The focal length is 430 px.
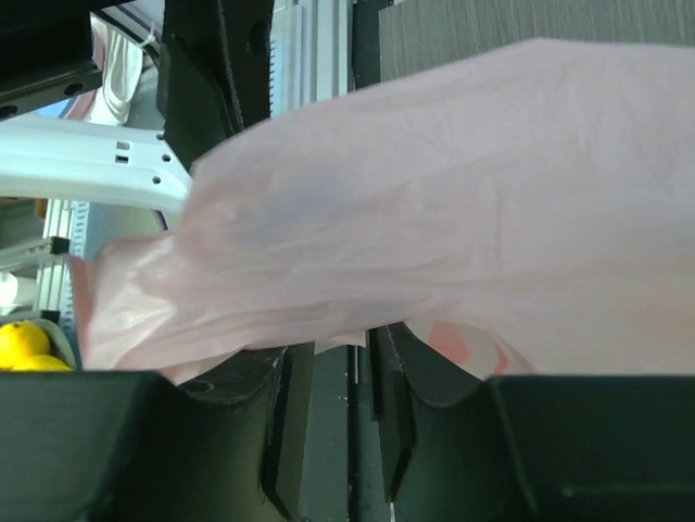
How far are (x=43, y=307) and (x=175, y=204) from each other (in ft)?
1.747

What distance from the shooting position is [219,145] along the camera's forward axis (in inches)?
5.20

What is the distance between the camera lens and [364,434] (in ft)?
1.323

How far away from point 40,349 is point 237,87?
0.633 meters

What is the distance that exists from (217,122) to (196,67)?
15 mm

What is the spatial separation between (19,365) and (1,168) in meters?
0.398

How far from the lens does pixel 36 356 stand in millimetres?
568

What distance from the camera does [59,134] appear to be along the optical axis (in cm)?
29.2

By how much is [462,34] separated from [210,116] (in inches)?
14.85

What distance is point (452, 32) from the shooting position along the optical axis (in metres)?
0.425

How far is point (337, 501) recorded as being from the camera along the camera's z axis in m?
0.396

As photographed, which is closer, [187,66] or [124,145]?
[187,66]

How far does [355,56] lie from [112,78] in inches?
15.85

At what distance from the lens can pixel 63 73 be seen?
13.3cm

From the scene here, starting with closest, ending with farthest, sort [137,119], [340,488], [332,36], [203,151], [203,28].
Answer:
[203,28] → [203,151] → [340,488] → [332,36] → [137,119]

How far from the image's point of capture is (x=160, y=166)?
0.312m

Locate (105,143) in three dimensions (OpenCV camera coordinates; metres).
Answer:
(-0.174, -0.084, 0.302)

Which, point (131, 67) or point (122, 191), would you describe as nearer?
point (122, 191)

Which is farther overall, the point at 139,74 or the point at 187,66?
the point at 139,74

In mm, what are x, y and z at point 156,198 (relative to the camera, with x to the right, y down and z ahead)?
(-144, -46, 316)

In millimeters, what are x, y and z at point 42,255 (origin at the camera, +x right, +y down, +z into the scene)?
(-493, -9, 677)

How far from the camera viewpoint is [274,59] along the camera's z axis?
536mm

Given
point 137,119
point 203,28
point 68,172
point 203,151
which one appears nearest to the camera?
point 203,28
